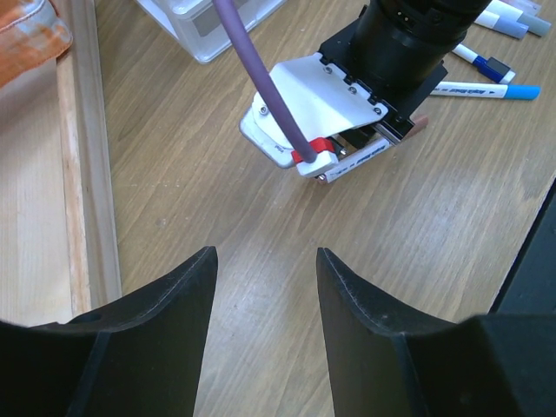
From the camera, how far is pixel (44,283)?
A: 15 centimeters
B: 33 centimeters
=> B
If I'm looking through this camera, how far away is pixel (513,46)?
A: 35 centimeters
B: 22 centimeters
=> A
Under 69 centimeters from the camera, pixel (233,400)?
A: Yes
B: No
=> A
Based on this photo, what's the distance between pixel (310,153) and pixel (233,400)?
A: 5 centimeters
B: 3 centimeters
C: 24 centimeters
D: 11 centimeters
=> C
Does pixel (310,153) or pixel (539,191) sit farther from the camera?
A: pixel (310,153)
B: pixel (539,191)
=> B
